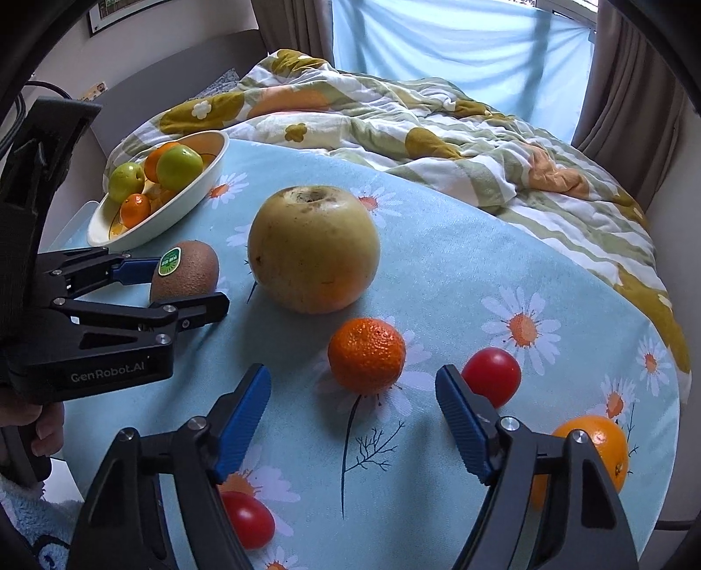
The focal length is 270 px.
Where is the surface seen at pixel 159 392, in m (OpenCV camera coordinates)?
(-0.123, 0.059, 0.133)

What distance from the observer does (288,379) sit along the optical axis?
0.137m

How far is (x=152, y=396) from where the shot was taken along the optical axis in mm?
131

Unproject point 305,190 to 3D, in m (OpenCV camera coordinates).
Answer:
(-0.025, -0.059, 0.134)

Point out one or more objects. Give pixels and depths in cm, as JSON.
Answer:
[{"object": "mandarin", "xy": [366, 355], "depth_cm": 11.2}]

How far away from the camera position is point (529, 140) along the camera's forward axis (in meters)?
0.579

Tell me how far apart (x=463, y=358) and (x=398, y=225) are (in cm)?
10.5

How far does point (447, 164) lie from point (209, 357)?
45.2cm

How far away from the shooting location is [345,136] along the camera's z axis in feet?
1.925

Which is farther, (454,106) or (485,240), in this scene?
(454,106)

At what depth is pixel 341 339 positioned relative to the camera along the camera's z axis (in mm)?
119

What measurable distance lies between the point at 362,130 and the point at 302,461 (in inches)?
27.05

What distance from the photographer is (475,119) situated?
688 mm

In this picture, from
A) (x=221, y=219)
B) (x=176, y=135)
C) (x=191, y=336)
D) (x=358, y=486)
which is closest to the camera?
(x=358, y=486)

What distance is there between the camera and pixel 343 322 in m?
0.153

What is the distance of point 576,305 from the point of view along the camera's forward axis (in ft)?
0.479

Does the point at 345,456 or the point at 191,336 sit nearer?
the point at 345,456

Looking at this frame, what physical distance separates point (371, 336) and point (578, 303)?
0.535ft
